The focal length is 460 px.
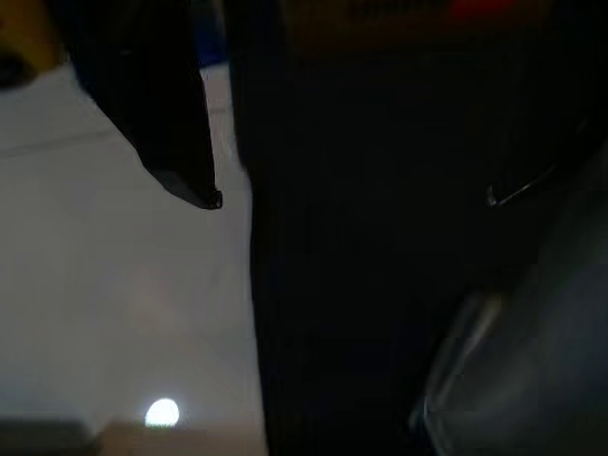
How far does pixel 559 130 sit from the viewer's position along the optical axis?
0.080m

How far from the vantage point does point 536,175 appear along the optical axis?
0.089 metres

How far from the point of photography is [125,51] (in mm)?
70

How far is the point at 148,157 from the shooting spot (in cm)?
8.5

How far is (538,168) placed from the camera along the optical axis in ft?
0.291
